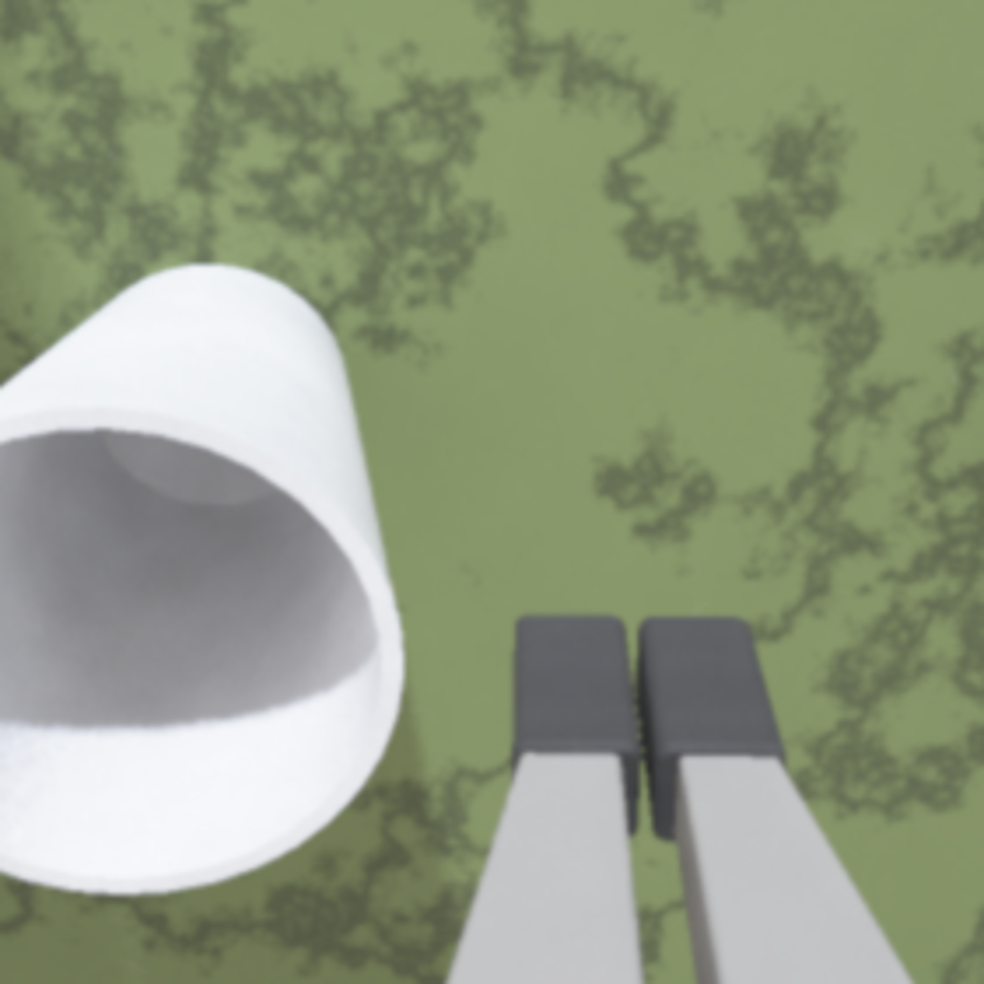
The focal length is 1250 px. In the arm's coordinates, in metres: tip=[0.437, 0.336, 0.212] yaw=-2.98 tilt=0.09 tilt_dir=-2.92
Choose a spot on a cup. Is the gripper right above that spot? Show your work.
Cup: at (127, 600)
Where the gripper would land: (503, 209)
Gap right in the image ≈ -0.076 m
Gap up in the image ≈ -0.066 m
Image right, in the arm's axes = (cos(yaw), sin(yaw)) = (cos(-2.98), sin(-2.98)) = (-0.987, -0.161)
Image up, in the arm's axes = (-sin(yaw), cos(yaw)) = (0.161, -0.987)
Move = gap right * image right + gap up * image up = -0.076 * (-0.987, -0.161) + (-0.066) * (0.161, -0.987) = (0.064, 0.077) m
New position = tip + move = (0.437, 0.336) + (0.064, 0.077) = (0.501, 0.413) m
Length of the move = sqrt(0.064^2 + 0.077^2) = 0.100 m
Lined up (within 0.02 m)? 0.100 >= 0.02, so no
